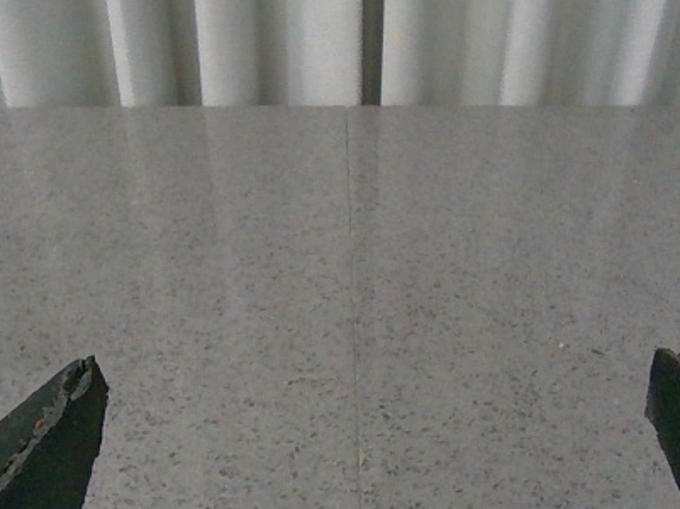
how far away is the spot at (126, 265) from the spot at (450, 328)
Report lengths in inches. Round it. 8 in
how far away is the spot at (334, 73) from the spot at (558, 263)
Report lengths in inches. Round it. 13 in
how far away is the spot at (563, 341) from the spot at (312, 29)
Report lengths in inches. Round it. 16 in
